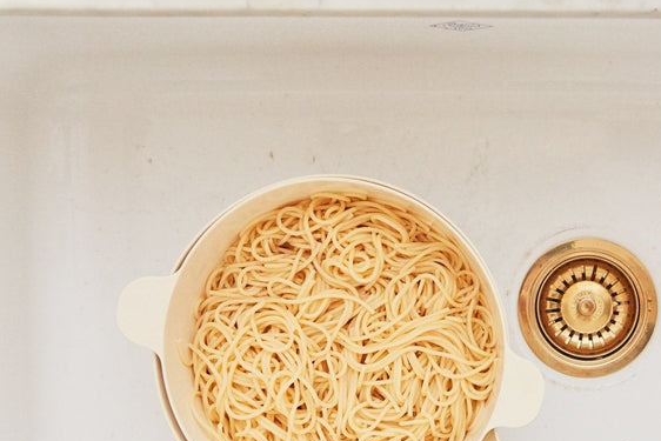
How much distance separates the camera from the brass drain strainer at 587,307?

I'd say 46.7 in.

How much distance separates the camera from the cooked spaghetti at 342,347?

I'd say 44.4 in.

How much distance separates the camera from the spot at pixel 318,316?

I'd say 44.3 in.

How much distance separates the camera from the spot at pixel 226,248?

I'd say 44.0 in.

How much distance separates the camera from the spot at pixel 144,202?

I'd say 46.4 in.

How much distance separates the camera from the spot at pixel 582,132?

I'd say 46.4 in.

